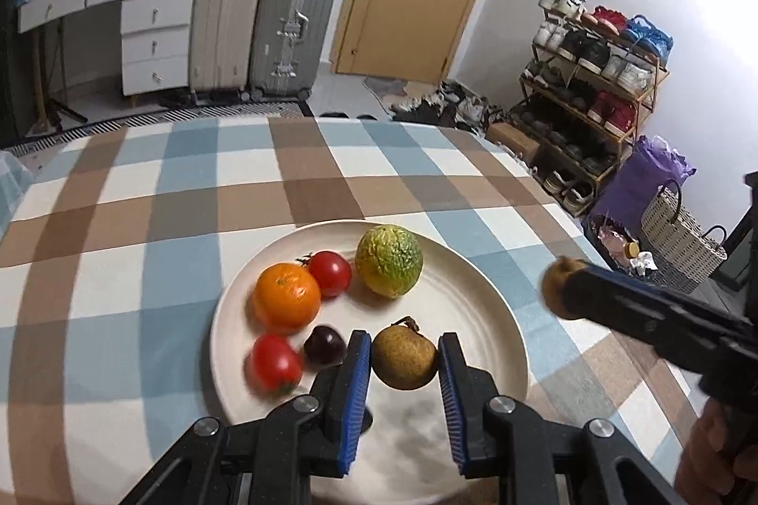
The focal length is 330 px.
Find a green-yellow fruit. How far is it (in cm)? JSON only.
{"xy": [390, 251], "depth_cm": 21.3}
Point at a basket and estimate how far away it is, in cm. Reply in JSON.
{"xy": [686, 256], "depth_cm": 75.4}
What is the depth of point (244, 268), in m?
0.189
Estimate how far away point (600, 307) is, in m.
0.111
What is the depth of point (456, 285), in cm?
25.6
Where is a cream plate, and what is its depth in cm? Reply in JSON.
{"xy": [402, 468], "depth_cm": 15.5}
